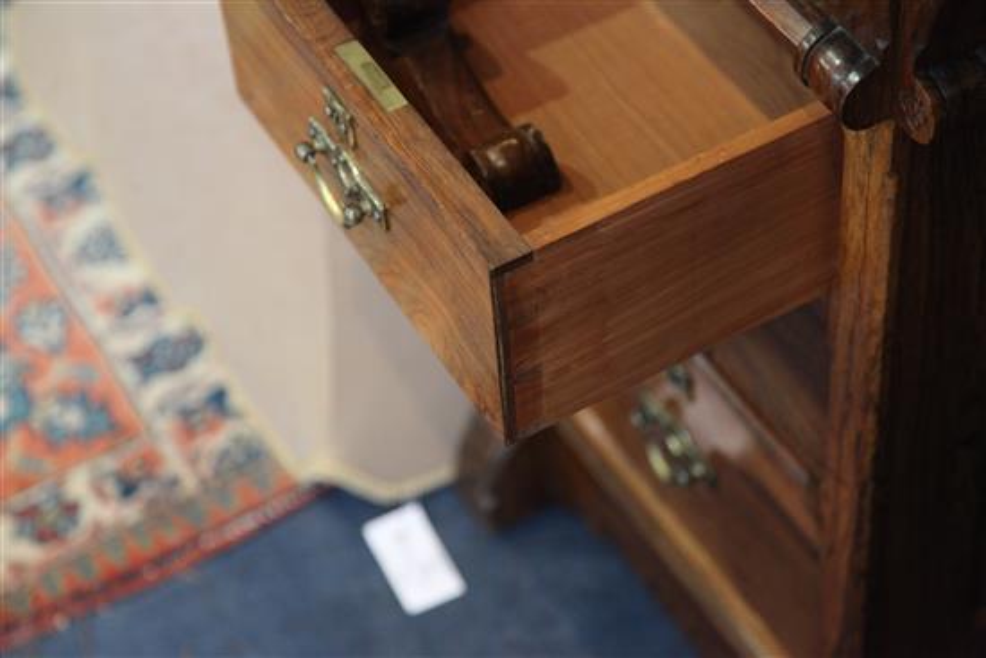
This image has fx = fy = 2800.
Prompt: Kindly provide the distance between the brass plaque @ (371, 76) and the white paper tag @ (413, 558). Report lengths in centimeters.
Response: 85cm.

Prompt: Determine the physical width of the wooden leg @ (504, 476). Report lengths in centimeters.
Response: 8cm.

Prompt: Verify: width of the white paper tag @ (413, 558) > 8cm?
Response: No.

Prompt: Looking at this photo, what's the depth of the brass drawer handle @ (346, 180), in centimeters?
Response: 159cm.

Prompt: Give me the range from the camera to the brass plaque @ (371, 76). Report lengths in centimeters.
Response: 153cm.

